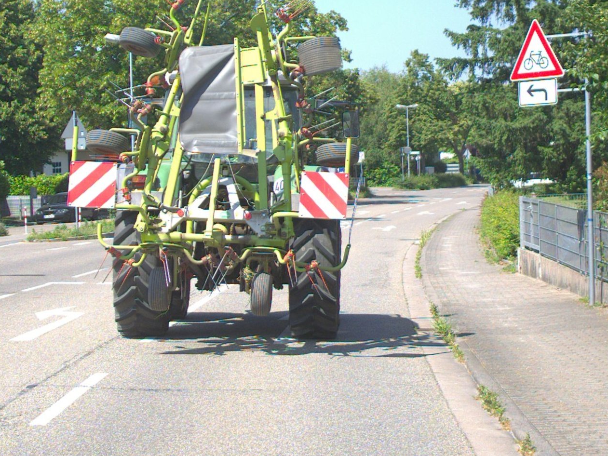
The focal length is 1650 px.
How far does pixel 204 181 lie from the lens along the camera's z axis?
1686 cm

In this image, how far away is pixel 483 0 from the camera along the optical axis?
2088 inches

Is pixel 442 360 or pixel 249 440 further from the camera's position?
pixel 442 360

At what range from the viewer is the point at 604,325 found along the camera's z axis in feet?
59.1

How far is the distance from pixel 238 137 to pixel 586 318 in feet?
20.1

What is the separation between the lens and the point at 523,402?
39.5 ft

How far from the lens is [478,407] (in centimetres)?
1203

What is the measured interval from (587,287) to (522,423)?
39.8ft

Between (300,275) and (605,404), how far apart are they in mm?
5634

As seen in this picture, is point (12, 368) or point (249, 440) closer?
point (249, 440)

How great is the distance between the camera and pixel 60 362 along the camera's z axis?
588 inches

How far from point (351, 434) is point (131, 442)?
1.43 m

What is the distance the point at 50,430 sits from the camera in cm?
1062

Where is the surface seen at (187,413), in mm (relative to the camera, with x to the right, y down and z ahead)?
(-817, 1296, 11623)

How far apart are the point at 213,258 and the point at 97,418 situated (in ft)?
18.8

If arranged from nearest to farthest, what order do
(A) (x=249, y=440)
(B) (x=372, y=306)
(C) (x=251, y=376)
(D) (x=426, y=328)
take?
1. (A) (x=249, y=440)
2. (C) (x=251, y=376)
3. (D) (x=426, y=328)
4. (B) (x=372, y=306)

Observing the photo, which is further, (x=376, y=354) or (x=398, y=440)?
(x=376, y=354)

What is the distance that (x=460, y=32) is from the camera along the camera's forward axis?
53165mm

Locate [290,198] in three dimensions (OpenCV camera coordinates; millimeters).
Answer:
(-136, -291, 16330)

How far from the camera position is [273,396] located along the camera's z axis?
12.5 metres

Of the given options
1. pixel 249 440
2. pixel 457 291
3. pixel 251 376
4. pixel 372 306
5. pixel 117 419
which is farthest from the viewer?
pixel 457 291

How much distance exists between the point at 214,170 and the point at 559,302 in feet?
20.9

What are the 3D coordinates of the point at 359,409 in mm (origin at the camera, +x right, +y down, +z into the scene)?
(399, 1288, 11817)
